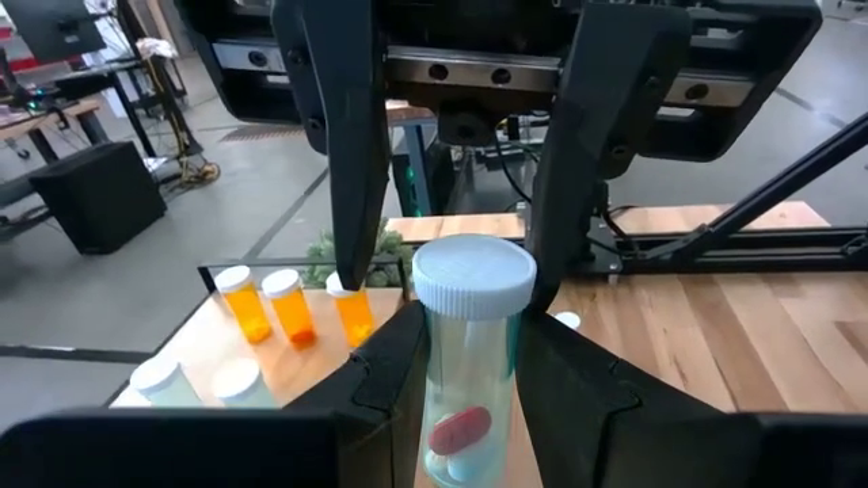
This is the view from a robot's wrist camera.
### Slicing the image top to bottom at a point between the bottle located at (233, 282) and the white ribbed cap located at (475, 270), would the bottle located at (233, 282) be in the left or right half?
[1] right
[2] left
[2]

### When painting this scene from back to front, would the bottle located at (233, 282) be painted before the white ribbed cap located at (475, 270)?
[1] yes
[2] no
[1]

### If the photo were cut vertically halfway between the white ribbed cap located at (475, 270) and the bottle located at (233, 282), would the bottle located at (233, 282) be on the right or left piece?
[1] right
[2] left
[2]

